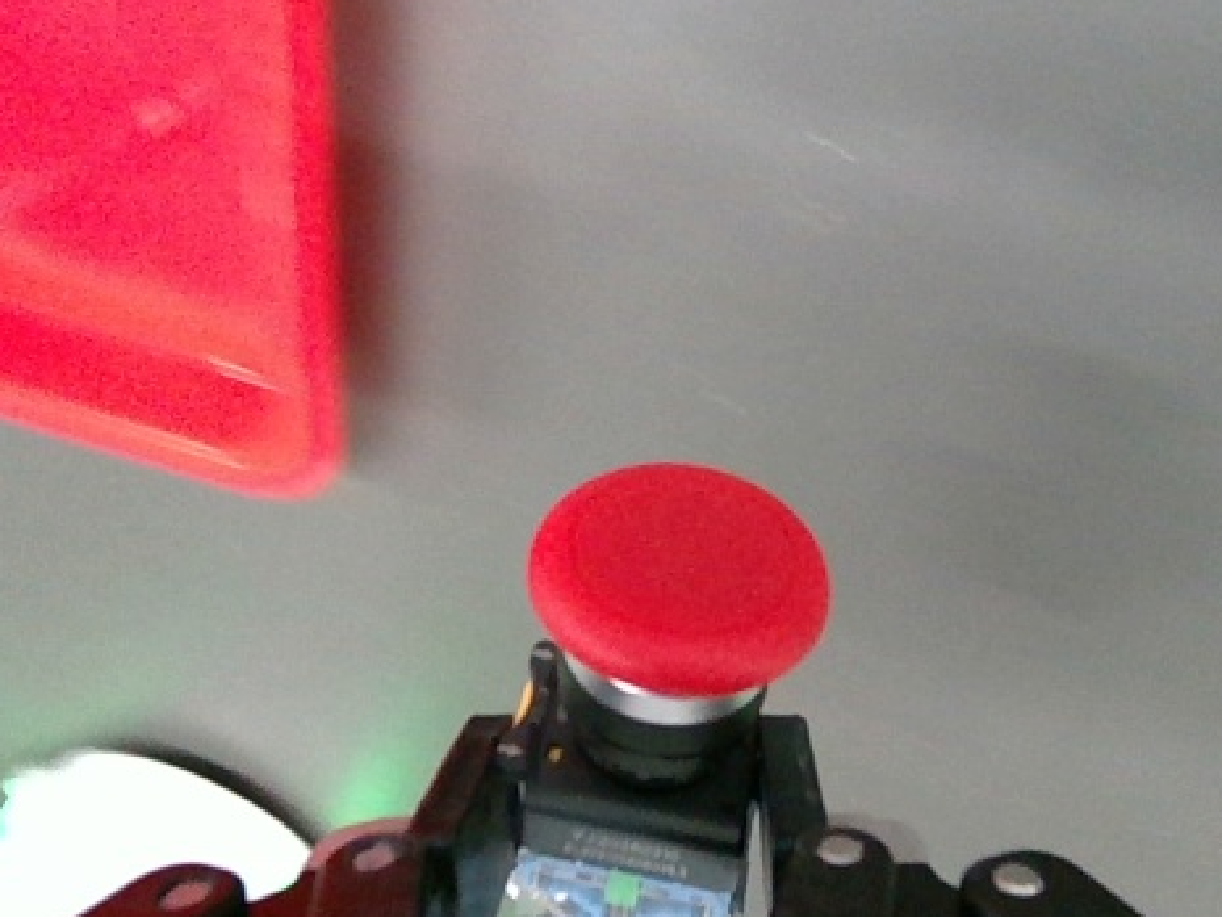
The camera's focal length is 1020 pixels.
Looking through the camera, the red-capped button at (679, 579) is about 13 centimeters away.
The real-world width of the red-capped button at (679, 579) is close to 4 centimeters.
